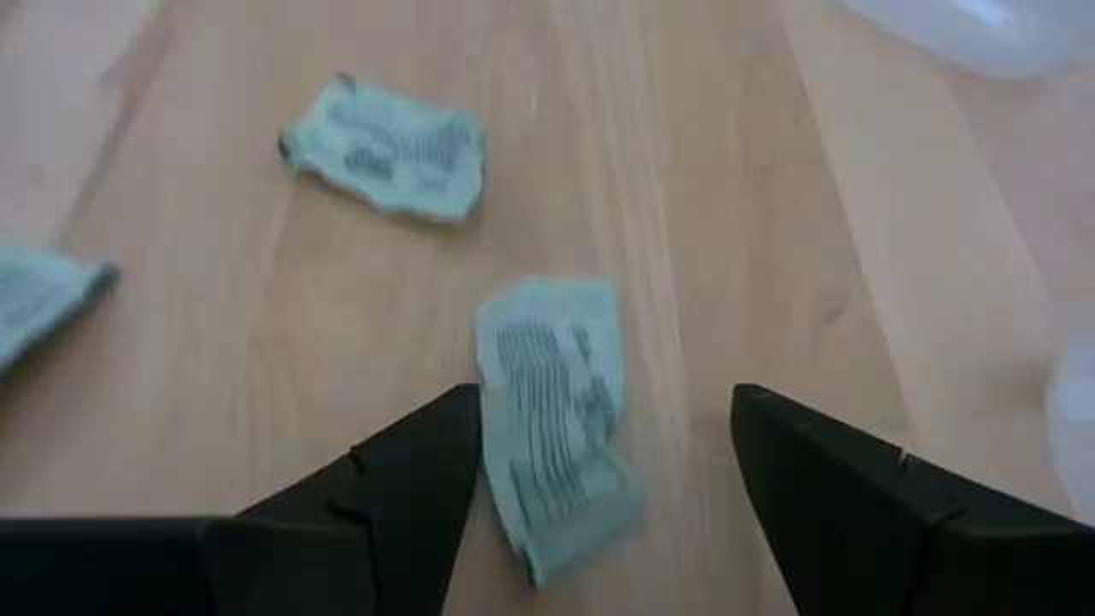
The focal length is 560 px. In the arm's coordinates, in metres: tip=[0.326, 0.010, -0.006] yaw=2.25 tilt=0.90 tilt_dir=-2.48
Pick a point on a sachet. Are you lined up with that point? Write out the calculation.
Sachet: at (555, 425)
Where the gripper would land if lowered vertically: (600, 415)
Gap right in the picture ≈ -0.009 m
Gap up in the picture ≈ -0.002 m
Picture right, in the arm's axes = (cos(yaw), sin(yaw)) = (cos(2.25), sin(2.25)) = (-0.628, 0.778)
Picture up, in the arm's axes = (-sin(yaw), cos(yaw)) = (-0.778, -0.628)
Move = gap right × picture right + gap up × picture up = -0.009 × (-0.628, 0.778) + (-0.002) × (-0.778, -0.628) = (0.007, -0.006) m
Goal = tip + move = (0.326, 0.010) + (0.007, -0.006) = (0.333, 0.004) m
Length of the move = √(0.007² + (-0.006)²) = 0.009 m
Lined up (within 0.02 m)? 0.009 < 0.02, so yes
